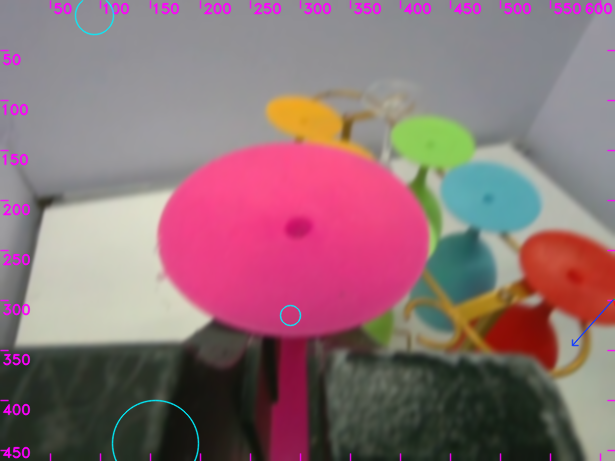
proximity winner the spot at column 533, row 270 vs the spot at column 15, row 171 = spot at column 533, row 270
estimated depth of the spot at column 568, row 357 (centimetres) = 57.8
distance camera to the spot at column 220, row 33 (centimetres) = 62.5
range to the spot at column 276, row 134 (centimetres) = 80.7
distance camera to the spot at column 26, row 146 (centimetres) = 66.6
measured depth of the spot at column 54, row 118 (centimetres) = 64.5
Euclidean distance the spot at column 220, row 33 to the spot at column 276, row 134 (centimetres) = 23.3
